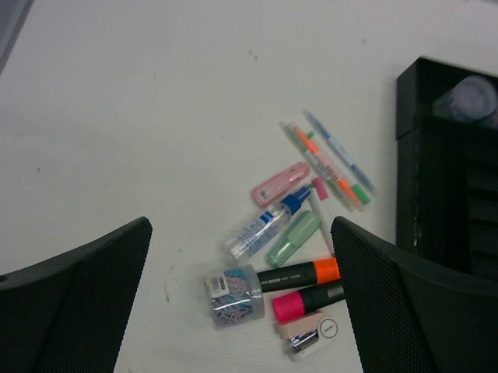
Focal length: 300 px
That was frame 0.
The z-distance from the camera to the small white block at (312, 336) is 33.8 centimeters.
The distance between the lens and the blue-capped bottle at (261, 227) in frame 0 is 35.0 centimeters.
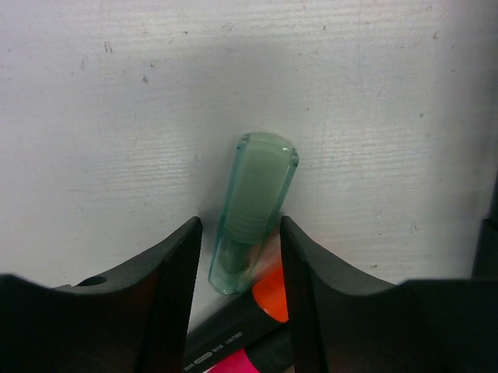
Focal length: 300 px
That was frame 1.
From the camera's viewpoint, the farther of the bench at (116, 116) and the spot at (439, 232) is the spot at (439, 232).
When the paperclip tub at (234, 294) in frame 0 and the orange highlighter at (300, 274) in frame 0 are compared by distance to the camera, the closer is the paperclip tub.
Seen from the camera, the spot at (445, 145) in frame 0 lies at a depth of 43.3 centimeters.
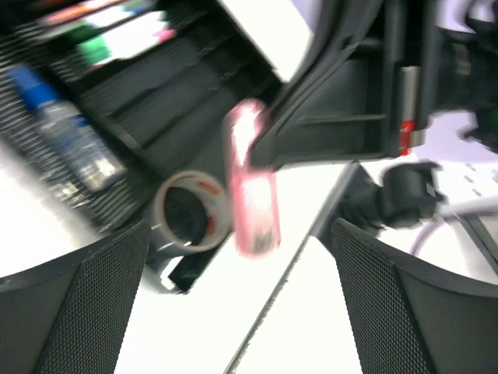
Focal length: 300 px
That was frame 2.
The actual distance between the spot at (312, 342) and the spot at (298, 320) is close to 3.7 centimeters.
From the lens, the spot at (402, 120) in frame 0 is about 43.0 centimeters away.
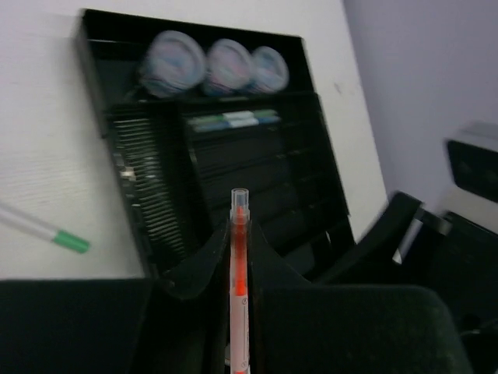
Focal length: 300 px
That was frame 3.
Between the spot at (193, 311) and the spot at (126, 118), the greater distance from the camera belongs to the spot at (126, 118).
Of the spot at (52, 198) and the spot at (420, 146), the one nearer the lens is the spot at (52, 198).
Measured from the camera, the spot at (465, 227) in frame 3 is 18.9 centimeters away.
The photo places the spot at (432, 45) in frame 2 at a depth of 16.1 centimeters.
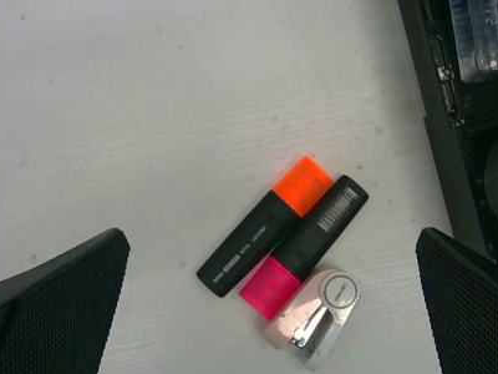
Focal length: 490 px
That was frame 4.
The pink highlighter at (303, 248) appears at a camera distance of 30.7 centimeters.
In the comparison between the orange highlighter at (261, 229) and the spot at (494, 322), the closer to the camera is the spot at (494, 322).
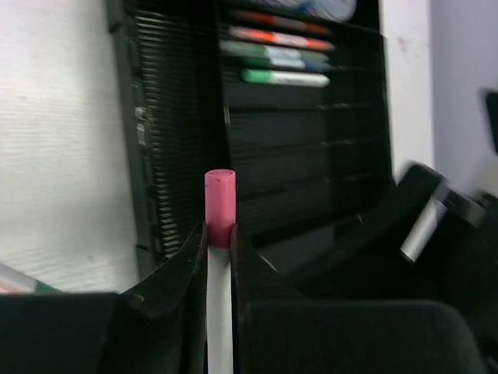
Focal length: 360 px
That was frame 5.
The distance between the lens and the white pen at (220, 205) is 14.0 centimeters.
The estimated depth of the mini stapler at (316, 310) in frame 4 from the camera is 29.7 centimeters.
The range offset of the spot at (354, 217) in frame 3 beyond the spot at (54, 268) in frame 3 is 31.9 centimeters.
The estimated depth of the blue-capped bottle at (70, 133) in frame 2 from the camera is 27.6 centimeters.
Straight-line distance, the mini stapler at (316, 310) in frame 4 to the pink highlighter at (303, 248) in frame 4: 3.9 centimeters.
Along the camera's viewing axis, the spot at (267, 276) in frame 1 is 15.8 centimeters out.
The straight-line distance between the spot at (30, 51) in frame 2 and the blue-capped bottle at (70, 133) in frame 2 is 9.3 centimeters.
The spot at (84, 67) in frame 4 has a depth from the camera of 32.3 centimeters.
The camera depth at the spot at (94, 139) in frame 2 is 28.9 centimeters.
